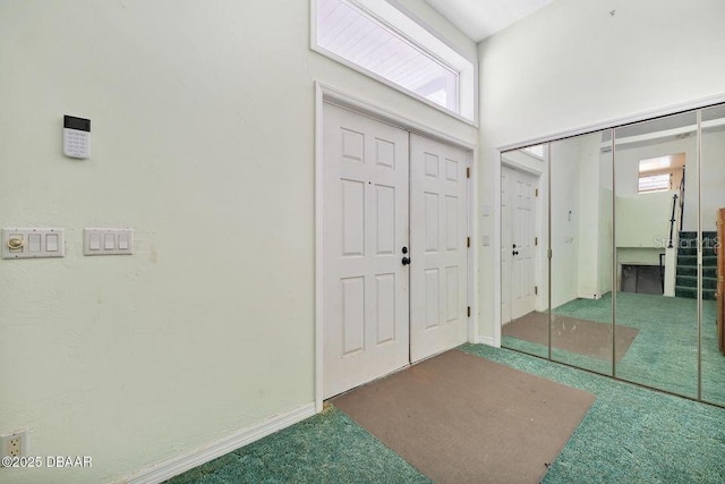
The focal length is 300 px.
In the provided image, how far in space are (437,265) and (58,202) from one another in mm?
2572

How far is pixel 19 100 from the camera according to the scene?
43.3 inches

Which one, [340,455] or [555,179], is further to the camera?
[555,179]

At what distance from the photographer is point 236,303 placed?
63.3 inches

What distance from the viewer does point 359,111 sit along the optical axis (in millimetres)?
2213

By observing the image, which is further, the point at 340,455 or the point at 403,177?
the point at 403,177

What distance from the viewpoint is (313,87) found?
6.20 ft

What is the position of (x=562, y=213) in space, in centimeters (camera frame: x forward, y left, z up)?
(273, -184, 26)

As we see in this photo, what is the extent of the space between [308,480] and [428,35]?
336 centimetres

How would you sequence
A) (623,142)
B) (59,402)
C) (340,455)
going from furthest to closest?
(623,142) → (340,455) → (59,402)

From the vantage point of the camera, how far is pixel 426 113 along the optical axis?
264 centimetres

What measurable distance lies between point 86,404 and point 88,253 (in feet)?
2.05

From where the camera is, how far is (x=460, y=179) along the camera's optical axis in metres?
3.06

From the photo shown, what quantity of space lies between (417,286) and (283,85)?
1.87 meters

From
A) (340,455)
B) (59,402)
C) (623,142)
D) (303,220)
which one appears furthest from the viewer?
(623,142)

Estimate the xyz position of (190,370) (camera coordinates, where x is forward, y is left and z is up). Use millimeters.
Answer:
(1471, 852, -635)

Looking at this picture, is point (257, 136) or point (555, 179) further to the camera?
point (555, 179)

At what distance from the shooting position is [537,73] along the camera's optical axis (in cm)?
271

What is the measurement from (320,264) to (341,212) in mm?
435

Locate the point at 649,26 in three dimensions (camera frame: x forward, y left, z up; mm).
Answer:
(2137, -2071, 1552)

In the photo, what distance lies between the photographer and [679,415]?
183 cm

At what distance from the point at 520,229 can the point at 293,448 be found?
2.69 metres

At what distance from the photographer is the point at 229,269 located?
5.19ft
